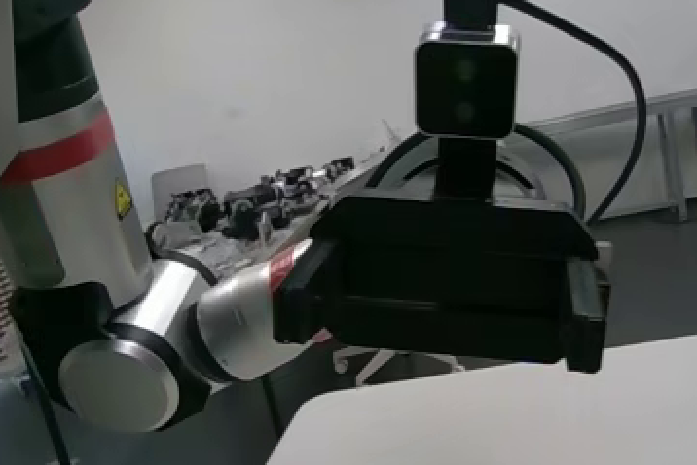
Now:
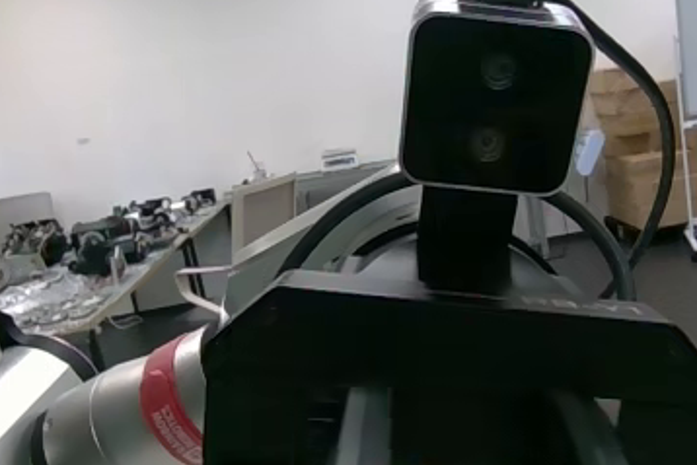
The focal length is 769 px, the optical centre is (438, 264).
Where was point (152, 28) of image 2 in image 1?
[293, 4]
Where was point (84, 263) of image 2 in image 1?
[235, 228]
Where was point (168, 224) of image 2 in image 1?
[310, 191]
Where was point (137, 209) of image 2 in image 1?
[282, 177]
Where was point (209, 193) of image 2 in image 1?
[348, 161]
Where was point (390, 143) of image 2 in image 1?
[522, 106]
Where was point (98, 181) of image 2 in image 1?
[247, 153]
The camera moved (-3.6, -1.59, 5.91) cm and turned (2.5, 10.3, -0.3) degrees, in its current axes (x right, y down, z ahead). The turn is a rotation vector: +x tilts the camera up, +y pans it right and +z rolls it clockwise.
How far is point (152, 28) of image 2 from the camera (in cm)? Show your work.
Match in image 1: (293, 4)
Lens distortion: small
Corrected for the turn = (293, 4) rotated by (-2.5, -10.3, 0.3) degrees = (148, 27)
Parallax in x = 148 - 152 = -4 px, too small to triangulate
Estimated depth ≈ 497.2 cm
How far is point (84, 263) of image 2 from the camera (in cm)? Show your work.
Match in image 1: (235, 228)
Lens distortion: small
Corrected for the turn = (235, 228) rotated by (-2.5, -10.3, 0.3) degrees = (78, 259)
Parallax in x = 78 - 84 = -6 px, too small to triangulate
Estimated depth ≈ 288.7 cm
